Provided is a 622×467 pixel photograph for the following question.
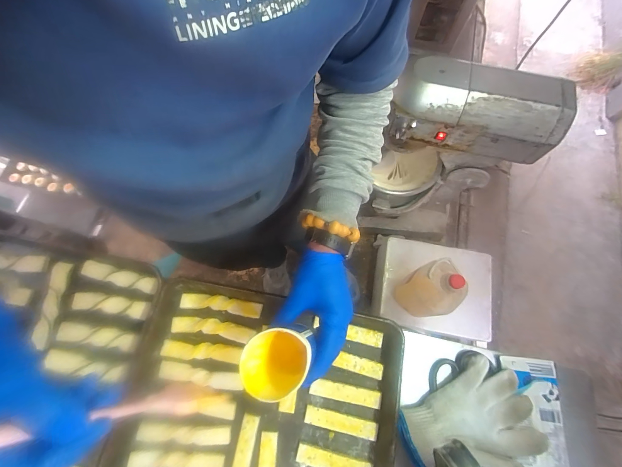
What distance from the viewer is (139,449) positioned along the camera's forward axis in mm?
421

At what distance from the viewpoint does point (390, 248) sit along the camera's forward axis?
1.13 m

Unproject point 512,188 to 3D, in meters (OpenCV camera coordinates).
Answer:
(1.613, -0.358, 2.311)

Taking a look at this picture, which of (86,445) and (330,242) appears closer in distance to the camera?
(86,445)

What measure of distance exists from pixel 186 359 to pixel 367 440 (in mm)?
313

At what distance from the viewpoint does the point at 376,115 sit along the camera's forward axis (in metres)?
0.34

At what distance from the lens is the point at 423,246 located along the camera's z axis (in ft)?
3.51

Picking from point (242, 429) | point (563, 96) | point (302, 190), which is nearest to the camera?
point (242, 429)

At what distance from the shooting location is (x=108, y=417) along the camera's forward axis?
8.36 inches

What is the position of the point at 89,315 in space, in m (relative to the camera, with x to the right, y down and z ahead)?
(-0.373, 0.138, 0.485)

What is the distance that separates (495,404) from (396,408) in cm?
16.5

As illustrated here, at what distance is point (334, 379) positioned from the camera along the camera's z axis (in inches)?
18.32

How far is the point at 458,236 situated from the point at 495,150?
71.6cm

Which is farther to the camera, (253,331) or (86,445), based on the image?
(253,331)

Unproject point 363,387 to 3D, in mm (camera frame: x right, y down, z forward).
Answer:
(84, 247, 463)

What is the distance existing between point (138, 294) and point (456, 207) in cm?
138.2

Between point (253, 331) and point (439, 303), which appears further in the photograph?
point (439, 303)

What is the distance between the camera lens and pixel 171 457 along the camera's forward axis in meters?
0.42

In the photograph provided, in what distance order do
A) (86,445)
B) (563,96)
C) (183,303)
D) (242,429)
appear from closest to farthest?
(86,445)
(242,429)
(183,303)
(563,96)

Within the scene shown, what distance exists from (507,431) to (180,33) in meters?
0.63

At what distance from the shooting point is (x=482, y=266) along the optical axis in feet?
3.54

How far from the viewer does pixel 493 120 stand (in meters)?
0.65

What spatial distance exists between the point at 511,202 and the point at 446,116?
2048 millimetres
